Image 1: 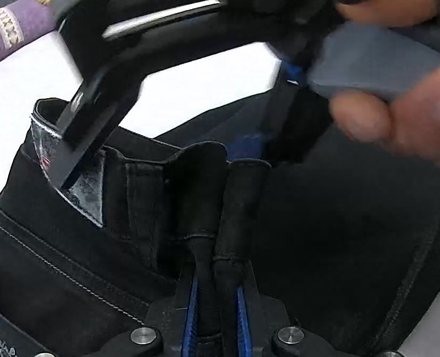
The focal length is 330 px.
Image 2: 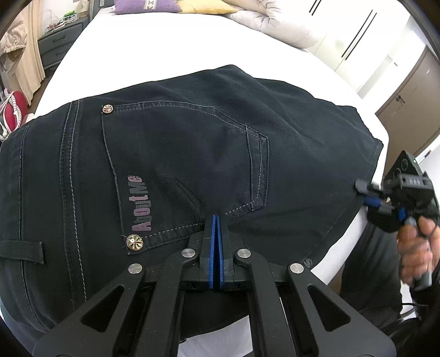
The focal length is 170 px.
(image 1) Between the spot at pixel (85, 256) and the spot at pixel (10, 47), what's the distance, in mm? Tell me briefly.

~1119 millimeters

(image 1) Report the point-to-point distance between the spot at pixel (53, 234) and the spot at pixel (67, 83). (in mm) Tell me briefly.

That's roughly 520 millimeters.

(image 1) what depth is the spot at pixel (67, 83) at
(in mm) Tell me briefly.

The camera is 583 millimeters from the spot at pixel (67, 83).

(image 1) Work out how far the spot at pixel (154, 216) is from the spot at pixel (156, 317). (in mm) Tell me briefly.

Somewhere around 42 millimeters.

